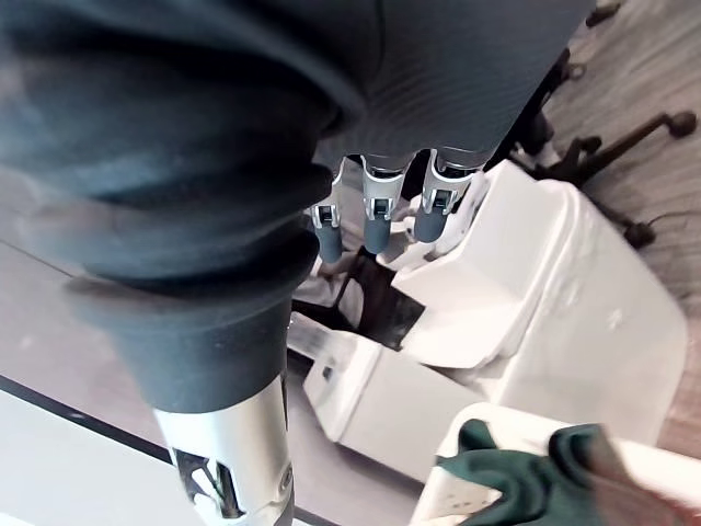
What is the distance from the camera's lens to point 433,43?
0.210ft

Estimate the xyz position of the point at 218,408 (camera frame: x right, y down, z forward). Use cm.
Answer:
(-2.8, 3.0, 7.6)

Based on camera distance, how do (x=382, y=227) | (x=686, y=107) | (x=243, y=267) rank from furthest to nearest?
(x=686, y=107) > (x=382, y=227) > (x=243, y=267)

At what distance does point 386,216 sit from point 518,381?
0.460 m

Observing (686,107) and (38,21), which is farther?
(686,107)

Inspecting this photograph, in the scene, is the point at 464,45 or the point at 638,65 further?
the point at 638,65

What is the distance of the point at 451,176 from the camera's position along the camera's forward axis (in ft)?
0.403

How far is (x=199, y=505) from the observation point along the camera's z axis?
0.297ft

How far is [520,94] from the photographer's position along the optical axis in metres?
0.078

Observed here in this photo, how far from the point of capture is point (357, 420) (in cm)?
45.9

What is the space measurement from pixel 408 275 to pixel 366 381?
245mm

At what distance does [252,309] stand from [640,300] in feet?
2.484

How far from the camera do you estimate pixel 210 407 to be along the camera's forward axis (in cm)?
7.5

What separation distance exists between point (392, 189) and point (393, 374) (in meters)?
0.370

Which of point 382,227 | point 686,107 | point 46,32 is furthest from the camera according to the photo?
point 686,107

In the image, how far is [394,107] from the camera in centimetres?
7.9

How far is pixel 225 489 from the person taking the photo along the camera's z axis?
87 millimetres

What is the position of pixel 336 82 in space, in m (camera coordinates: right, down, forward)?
(-0.001, -0.035, 0.061)

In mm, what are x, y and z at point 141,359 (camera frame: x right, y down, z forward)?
(-41, 17, 68)

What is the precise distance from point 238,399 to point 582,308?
0.632 metres

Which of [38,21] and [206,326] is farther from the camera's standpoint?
[206,326]

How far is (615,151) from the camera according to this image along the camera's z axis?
91.6 cm

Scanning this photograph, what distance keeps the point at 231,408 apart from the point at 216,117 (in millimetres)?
60
